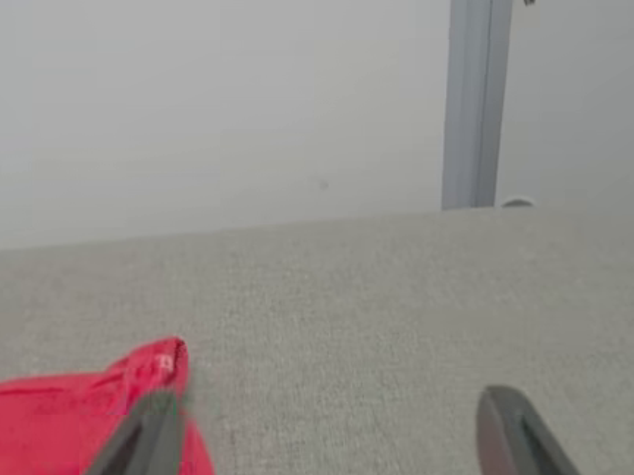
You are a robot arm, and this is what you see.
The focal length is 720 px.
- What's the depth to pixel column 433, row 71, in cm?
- 58.3 cm.
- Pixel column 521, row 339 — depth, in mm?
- 318 mm.
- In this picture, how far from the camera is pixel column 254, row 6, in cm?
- 53.8 cm.
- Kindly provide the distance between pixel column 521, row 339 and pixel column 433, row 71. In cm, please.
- 31.9 cm.
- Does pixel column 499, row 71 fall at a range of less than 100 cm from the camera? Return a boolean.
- True
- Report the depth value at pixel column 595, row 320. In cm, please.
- 33.1 cm.
